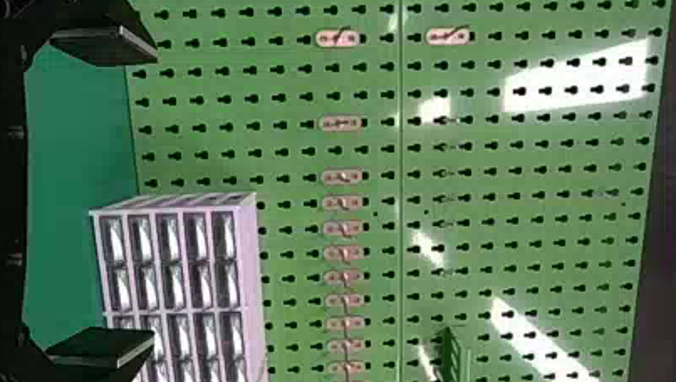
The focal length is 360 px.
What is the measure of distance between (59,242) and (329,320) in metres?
0.481

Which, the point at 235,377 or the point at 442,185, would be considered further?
the point at 442,185

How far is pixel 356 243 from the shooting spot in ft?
2.325

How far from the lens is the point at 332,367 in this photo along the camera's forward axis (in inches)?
29.30

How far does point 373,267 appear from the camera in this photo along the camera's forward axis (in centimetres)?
71.8

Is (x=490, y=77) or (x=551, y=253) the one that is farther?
(x=551, y=253)

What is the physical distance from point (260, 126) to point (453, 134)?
0.361 meters

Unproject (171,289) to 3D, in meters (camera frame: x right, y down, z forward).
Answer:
(-0.259, 0.153, 0.555)

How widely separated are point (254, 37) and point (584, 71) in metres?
0.613

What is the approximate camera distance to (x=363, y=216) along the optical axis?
2.302 feet

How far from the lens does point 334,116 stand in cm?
67.1

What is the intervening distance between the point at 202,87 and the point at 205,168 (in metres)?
0.146

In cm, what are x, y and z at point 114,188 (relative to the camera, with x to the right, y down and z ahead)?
(-37.3, -0.4, 59.3)

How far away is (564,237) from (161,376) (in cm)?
78.1

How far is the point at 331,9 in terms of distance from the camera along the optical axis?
2.197ft

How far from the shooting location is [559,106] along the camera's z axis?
2.265 ft

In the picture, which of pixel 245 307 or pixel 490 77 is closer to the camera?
pixel 245 307

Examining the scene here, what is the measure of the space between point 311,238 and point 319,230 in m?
0.023

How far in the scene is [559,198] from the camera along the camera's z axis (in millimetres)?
717

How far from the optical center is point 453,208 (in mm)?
709

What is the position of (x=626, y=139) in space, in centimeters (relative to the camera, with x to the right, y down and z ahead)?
(55.7, -9.9, 70.7)
